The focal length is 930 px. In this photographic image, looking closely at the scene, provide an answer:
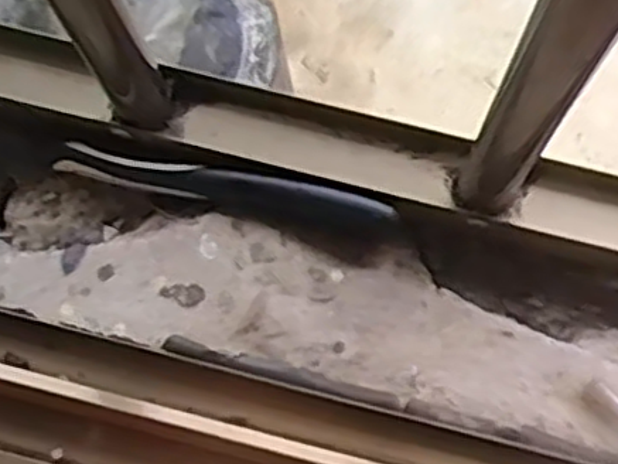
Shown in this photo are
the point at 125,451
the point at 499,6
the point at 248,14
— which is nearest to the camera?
the point at 125,451

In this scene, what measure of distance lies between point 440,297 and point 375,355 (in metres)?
0.03

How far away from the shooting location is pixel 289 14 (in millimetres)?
1354

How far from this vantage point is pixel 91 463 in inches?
11.15

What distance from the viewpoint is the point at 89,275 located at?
31.5cm

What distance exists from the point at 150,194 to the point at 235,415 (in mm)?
88

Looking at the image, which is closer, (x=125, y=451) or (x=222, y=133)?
(x=125, y=451)

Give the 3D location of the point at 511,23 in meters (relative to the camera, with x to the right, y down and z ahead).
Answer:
(0.307, -0.317, 1.406)

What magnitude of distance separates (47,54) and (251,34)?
0.72 m

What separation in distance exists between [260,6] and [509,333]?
0.79 m

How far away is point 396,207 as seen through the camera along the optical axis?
0.31 m

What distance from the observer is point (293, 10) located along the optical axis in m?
1.37

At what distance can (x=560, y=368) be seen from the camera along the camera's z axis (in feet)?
0.99

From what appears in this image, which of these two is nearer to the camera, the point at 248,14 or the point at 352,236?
the point at 352,236

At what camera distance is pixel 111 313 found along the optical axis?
31.3 cm

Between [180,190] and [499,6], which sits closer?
[180,190]

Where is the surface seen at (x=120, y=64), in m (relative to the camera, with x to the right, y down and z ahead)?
(-0.070, -0.062, 0.349)

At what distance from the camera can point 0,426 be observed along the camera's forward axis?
28.2 centimetres

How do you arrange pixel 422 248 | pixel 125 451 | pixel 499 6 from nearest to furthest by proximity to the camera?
pixel 125 451, pixel 422 248, pixel 499 6

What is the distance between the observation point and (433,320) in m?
0.31

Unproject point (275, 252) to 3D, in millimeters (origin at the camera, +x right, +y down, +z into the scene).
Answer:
(-12, 7, 319)

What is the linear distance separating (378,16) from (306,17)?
12.0 cm

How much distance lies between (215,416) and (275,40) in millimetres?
817
